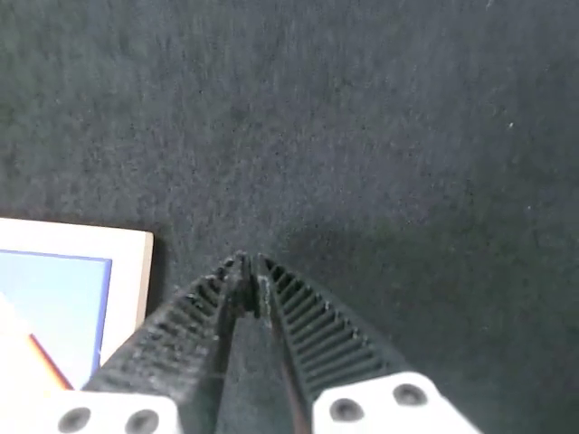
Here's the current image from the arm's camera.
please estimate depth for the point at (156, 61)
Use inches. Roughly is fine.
About 6 in.
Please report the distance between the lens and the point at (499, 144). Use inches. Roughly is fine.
About 6 in.
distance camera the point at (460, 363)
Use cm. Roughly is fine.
About 15 cm.
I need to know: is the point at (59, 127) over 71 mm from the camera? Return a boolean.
True
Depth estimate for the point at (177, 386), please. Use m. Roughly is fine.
About 0.08 m.
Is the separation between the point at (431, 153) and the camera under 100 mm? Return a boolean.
False
